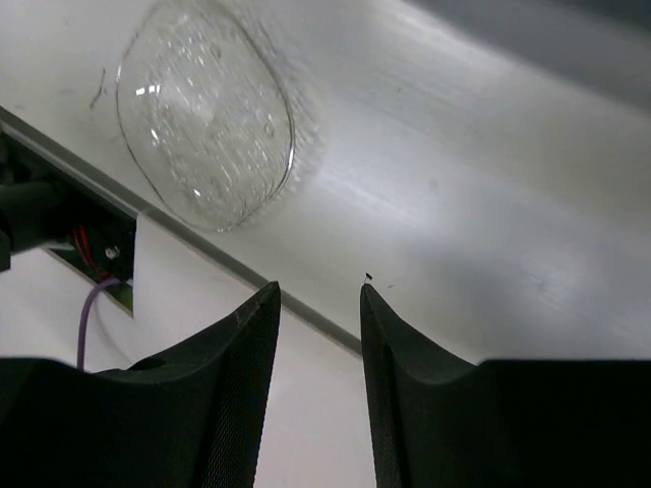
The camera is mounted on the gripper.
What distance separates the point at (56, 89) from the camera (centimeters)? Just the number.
34.5
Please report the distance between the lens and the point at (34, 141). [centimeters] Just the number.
38.5
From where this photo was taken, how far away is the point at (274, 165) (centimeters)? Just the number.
27.1
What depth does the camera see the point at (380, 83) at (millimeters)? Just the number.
222
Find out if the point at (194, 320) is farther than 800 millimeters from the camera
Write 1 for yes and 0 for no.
0
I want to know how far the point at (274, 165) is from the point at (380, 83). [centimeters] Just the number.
9.0
